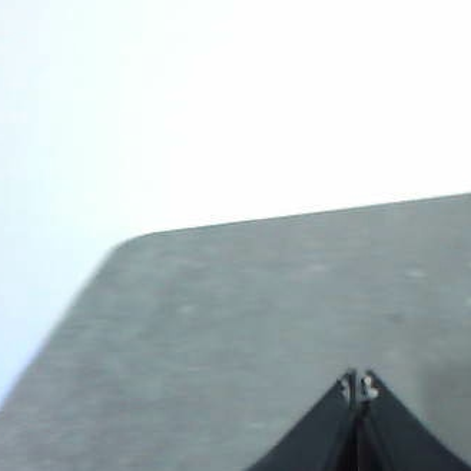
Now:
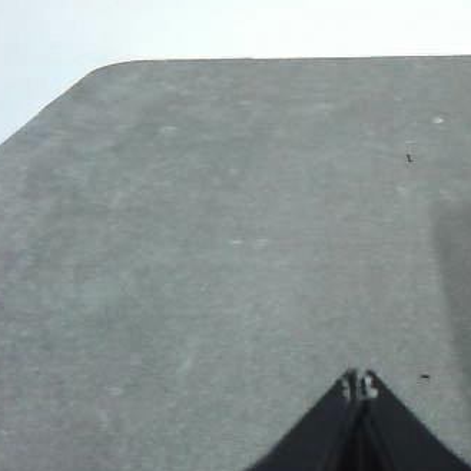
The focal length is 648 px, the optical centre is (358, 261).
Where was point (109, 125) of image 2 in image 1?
[135, 308]
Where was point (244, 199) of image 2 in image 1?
[258, 377]
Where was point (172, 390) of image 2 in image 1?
out of view
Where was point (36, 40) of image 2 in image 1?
[62, 228]
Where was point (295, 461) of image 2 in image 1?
on the gripper
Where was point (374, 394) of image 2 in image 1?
on the gripper
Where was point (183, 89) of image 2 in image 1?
[195, 261]
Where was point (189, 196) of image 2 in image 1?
[212, 380]
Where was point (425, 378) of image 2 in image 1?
out of view
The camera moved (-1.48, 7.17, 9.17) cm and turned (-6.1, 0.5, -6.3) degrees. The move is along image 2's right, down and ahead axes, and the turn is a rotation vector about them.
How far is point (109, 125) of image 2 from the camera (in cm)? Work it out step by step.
Match in image 1: (135, 308)
Lens distortion: small
With the camera's turn undone = (135, 308) rotated by (6.1, -0.5, 6.3) degrees = (129, 214)
Parallax in y = 214 - 125 = 89 px
Pixels from centre = 214 - 261 = -47 px
Depth = (focal length × move down - pixels from centre × move ahead) / parallax = (648 × 7.17 - (-47) × 9.17) / 89 = (4646.16 - (-430.99)) / 89 = 5077.15 / 89 = 57.0 cm
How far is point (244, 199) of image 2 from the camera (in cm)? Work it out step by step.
Match in image 1: (258, 377)
Lens distortion: small
With the camera's turn undone = (258, 377) rotated by (6.1, -0.5, 6.3) degrees = (245, 295)
Parallax in y = 295 - 199 = 96 px
Pixels from centre = 295 - 261 = 34 px
Depth = (focal length × move down - pixels from centre × move ahead) / parallax = (648 × 7.17 - 34 × 9.17) / 96 = (4646.16 - 311.78) / 96 = 4334.38 / 96 = 45.1 cm
